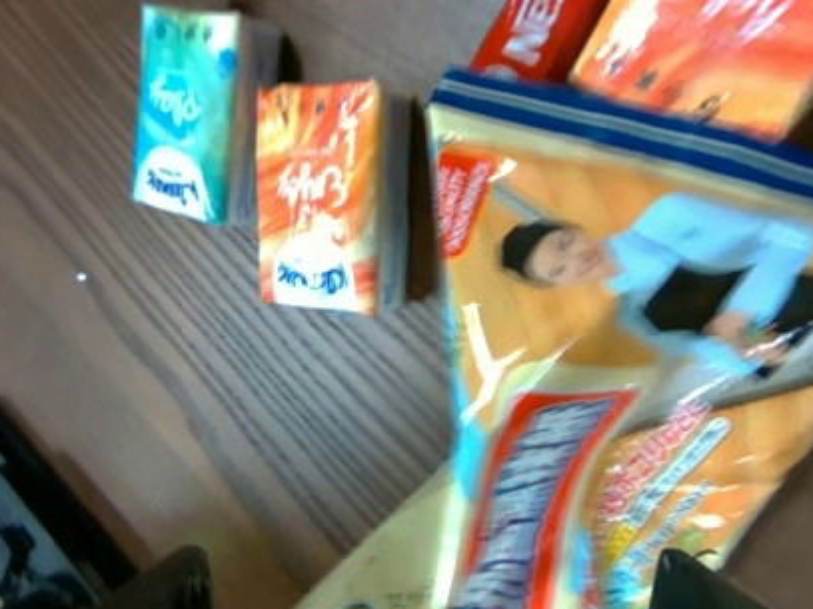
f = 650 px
**In the real world, how wide is the orange Kleenex pack at (332, 124)?**
5.1 cm

**Depth-wise, the orange Kleenex pack at (332, 124) or the large yellow snack bag at (698, 276): which comes first?**
the large yellow snack bag

**How long is it, the orange Kleenex pack at (332, 124)?**
7.1 cm

**Camera distance of the red snack bag at (532, 44)?**
17.8 cm

